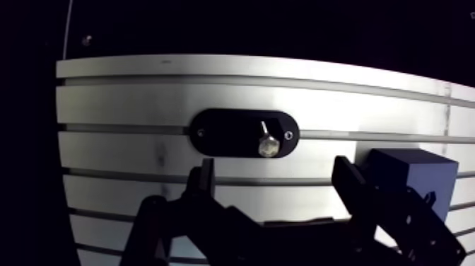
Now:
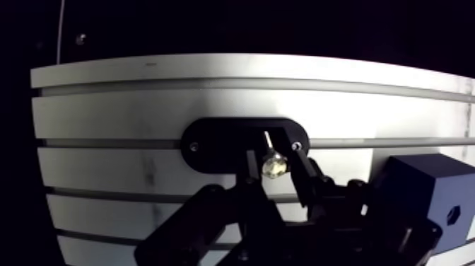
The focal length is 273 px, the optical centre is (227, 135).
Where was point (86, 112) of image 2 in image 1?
[106, 100]
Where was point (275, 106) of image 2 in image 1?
[272, 101]
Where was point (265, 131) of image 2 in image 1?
[262, 121]
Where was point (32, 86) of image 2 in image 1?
[57, 76]
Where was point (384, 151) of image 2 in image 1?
[366, 144]
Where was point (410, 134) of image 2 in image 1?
[391, 130]
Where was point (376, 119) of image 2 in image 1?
[360, 116]
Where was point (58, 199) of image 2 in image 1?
[74, 180]
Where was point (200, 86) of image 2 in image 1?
[209, 82]
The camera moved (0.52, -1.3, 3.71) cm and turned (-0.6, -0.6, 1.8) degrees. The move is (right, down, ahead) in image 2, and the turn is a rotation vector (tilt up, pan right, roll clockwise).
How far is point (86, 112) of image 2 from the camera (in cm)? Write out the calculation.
Match in image 1: (106, 100)
Lens distortion: too large to triangulate
Estimated depth ≈ 21.7 cm
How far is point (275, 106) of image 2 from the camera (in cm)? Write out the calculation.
Match in image 1: (272, 101)
Lens distortion: small
Corrected for the turn = (272, 101) rotated by (0.6, 0.6, -1.8) degrees = (274, 97)
Parallax in y = 97 − 106 = -9 px, too small to triangulate
Estimated depth ≈ 21.8 cm
